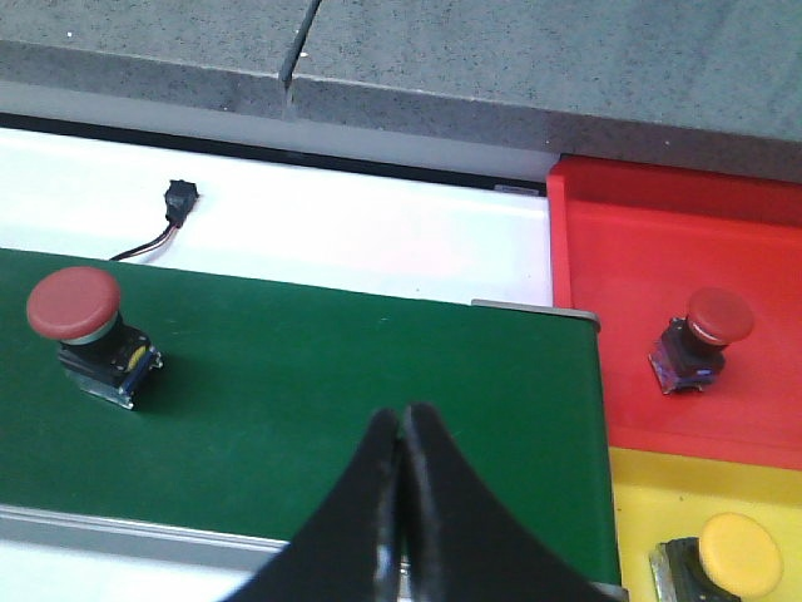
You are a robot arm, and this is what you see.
**If you walked around to the far side and faced the camera, would the red button at (77, 300) be on your right or left relative to the yellow button at (742, 561)?**
right

**Pushing the yellow button at (742, 561) away from the red button at (77, 300): left or right, camera view?**
right

